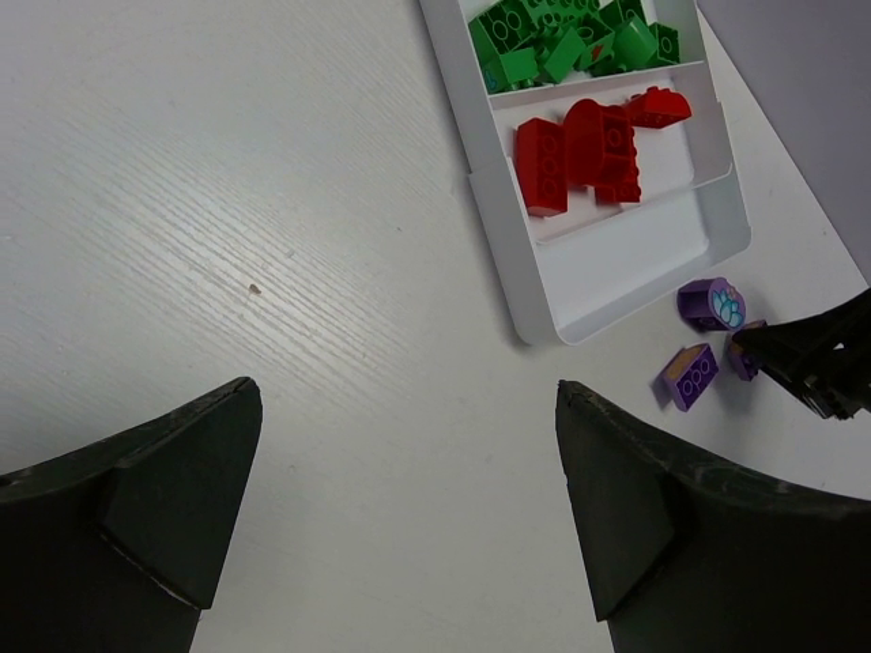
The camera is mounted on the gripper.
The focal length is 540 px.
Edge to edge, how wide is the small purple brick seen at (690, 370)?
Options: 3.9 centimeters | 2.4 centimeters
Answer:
3.9 centimeters
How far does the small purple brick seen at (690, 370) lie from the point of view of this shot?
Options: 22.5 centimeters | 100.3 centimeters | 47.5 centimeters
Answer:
47.5 centimeters
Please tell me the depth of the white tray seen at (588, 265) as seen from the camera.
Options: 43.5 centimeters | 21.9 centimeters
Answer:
43.5 centimeters
